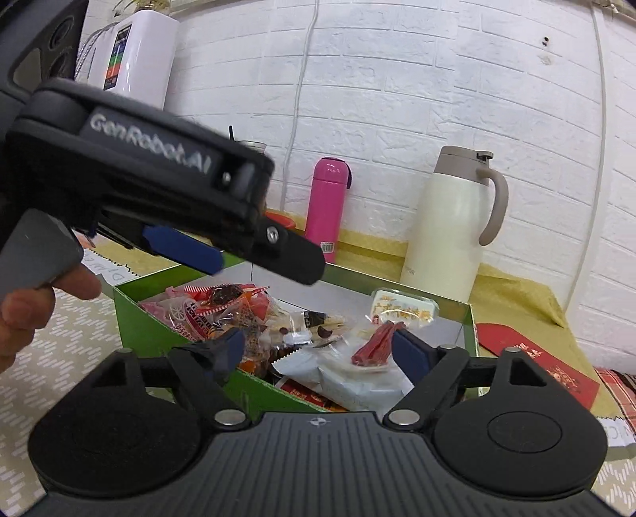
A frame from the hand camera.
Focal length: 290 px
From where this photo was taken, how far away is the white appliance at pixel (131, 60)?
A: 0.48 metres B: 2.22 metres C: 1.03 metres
A
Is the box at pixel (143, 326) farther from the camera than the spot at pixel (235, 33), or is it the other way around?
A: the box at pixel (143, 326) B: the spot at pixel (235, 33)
B
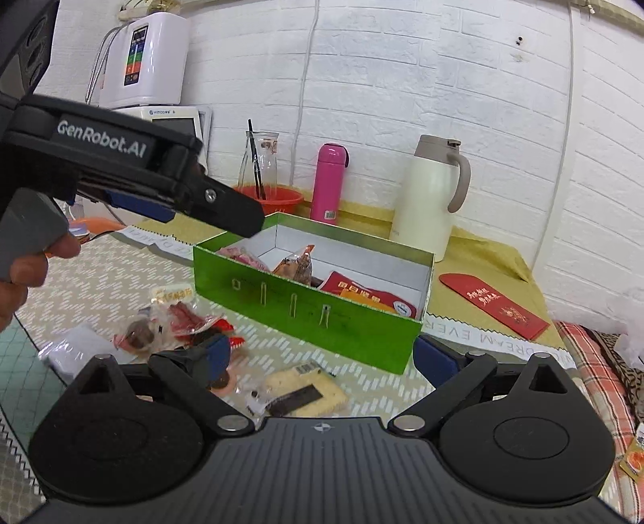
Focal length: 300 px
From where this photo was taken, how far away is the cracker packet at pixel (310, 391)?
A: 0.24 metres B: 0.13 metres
A
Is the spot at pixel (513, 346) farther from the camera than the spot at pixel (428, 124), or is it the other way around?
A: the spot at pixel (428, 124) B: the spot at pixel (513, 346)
A
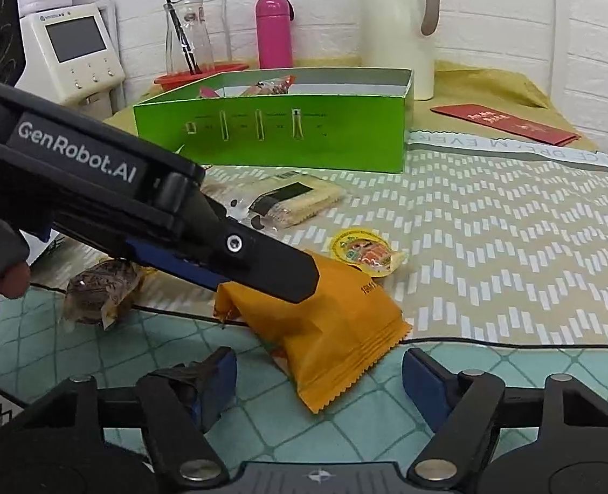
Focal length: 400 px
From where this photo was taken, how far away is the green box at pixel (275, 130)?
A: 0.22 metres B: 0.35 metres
B
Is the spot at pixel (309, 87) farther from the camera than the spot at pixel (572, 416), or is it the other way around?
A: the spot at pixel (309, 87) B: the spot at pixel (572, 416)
A
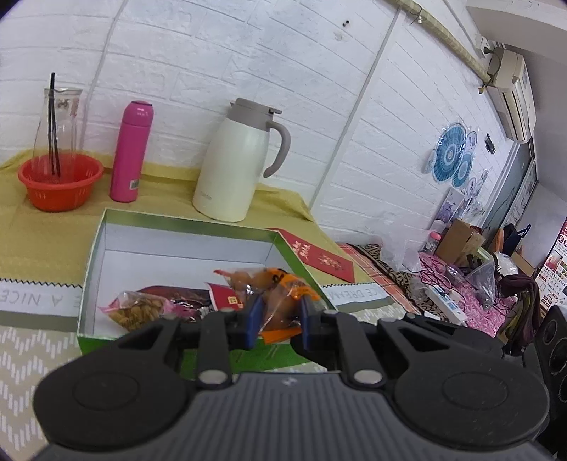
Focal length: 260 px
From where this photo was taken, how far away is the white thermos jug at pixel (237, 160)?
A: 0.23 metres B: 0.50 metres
B
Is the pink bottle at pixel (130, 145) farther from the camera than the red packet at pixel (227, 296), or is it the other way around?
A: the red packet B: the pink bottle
B
